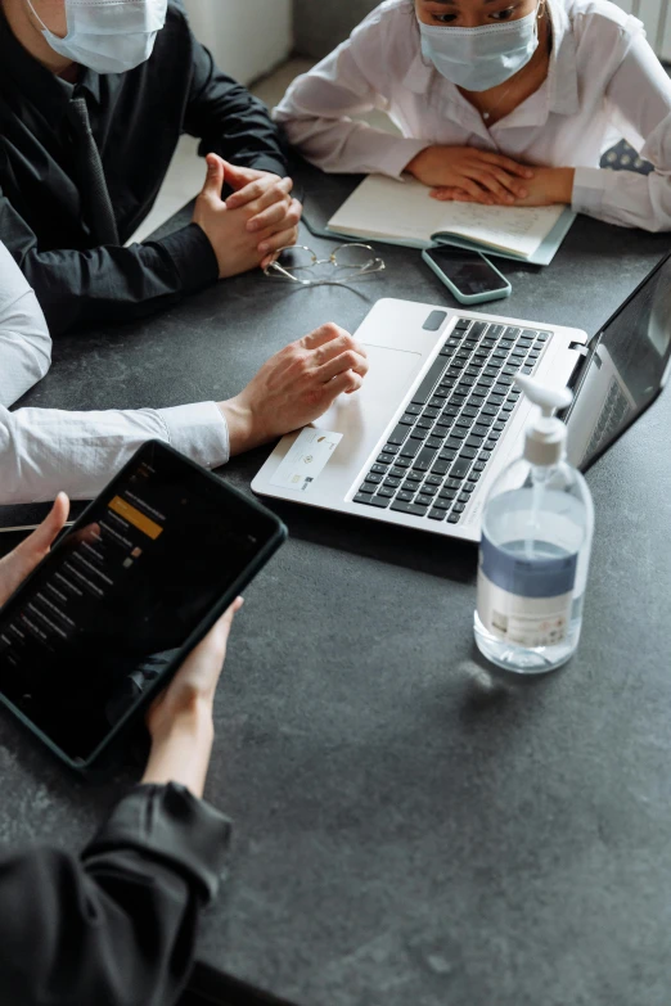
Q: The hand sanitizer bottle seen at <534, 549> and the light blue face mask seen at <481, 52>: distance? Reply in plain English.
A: The actual distance between the hand sanitizer bottle seen at <534, 549> and the light blue face mask seen at <481, 52> is close to 71 centimeters.
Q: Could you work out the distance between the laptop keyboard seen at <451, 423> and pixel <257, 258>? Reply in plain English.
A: Measured in 3D, the distance from the laptop keyboard seen at <451, 423> to pixel <257, 258> is 36 centimeters.
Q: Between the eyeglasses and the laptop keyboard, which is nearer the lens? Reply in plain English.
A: Between the laptop keyboard and the eyeglasses, the one that comes first in depth is the laptop keyboard.
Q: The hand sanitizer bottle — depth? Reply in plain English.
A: The hand sanitizer bottle lies at roughly 114 centimeters from the camera.
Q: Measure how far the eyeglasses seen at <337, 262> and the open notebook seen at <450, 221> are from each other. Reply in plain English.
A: The 3D distance between the eyeglasses seen at <337, 262> and the open notebook seen at <450, 221> comes to 13 centimeters.
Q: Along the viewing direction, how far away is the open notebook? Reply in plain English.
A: Seen from the camera, the open notebook lies at a depth of 163 centimeters.
